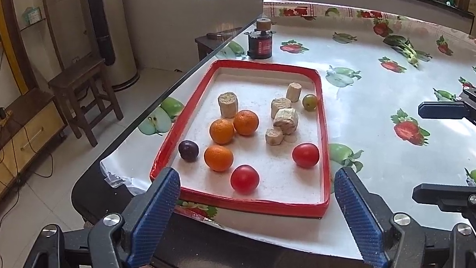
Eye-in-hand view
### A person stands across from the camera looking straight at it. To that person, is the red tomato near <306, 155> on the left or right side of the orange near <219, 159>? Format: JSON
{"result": "left"}

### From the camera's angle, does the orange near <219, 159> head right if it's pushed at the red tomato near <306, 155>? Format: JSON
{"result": "yes"}

